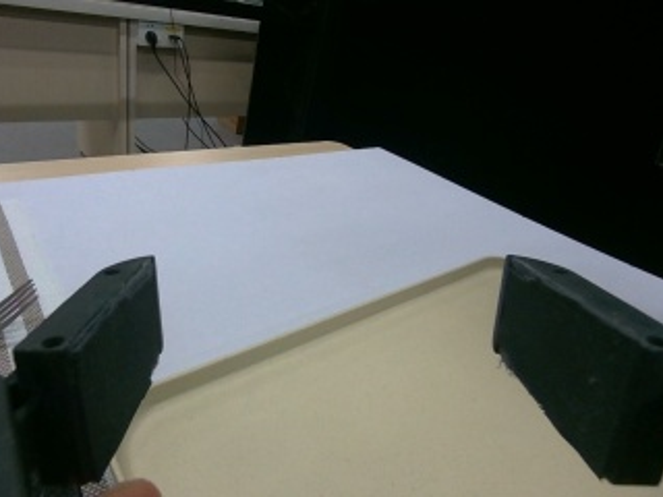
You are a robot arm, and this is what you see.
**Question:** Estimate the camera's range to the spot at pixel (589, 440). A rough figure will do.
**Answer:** 8 cm

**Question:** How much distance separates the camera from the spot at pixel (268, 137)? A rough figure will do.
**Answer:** 161 cm

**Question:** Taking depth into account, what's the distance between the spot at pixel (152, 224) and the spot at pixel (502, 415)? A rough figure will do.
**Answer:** 31 cm

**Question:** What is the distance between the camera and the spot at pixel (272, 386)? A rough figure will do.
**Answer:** 26 cm

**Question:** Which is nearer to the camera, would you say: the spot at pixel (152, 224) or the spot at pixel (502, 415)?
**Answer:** the spot at pixel (502, 415)

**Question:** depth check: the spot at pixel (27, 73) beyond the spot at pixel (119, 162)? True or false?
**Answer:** true

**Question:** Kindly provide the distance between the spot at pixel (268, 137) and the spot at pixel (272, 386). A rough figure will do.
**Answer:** 145 cm

